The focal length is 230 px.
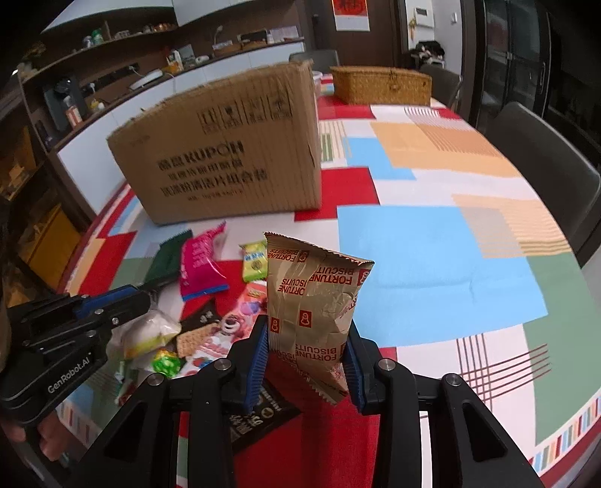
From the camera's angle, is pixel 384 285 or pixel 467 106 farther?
pixel 467 106

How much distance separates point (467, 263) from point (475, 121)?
199.7cm

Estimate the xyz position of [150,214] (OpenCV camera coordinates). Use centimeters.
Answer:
(-21.0, -6.1, 26.2)

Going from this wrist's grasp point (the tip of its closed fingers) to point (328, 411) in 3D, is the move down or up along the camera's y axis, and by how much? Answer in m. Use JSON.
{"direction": "down", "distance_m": 0.068}

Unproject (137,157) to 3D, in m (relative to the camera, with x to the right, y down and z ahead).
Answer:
(-0.184, -0.112, 0.190)

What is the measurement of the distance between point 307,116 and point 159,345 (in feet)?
0.735

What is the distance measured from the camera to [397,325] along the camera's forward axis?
16.5 cm

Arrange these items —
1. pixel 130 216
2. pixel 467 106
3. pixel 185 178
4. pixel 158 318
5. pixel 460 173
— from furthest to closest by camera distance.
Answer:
pixel 467 106, pixel 130 216, pixel 460 173, pixel 185 178, pixel 158 318

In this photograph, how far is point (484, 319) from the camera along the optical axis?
0.150 meters

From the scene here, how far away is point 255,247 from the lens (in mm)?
214

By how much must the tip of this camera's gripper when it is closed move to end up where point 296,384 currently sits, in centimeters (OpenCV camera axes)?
(-0.7, 5.3, 2.0)

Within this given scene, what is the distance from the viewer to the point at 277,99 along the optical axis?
0.150 metres

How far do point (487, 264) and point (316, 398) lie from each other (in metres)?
0.203

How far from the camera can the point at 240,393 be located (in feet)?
0.201

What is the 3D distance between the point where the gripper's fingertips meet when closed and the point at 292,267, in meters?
0.039

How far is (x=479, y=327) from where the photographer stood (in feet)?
0.485

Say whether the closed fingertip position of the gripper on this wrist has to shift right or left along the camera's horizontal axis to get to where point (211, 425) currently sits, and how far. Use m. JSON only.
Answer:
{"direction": "left", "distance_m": 0.025}

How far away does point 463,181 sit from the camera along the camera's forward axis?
259mm

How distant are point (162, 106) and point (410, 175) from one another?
0.993ft

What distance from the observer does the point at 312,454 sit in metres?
0.115

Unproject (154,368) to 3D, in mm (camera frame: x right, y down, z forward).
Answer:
(-123, 90, 146)

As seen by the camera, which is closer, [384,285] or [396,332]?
[396,332]

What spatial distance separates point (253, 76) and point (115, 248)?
0.328m

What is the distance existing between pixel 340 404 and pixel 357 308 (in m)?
0.076

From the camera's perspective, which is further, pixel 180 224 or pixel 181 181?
pixel 180 224

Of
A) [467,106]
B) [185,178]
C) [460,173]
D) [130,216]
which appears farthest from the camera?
[467,106]

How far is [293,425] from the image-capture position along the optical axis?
0.427ft
